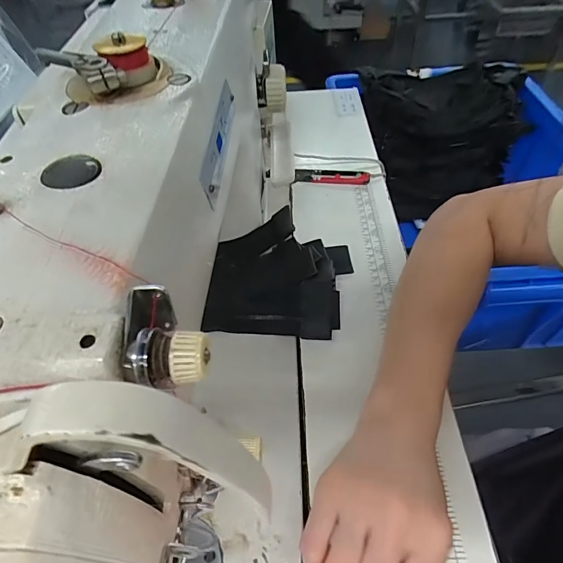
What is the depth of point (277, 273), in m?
0.371
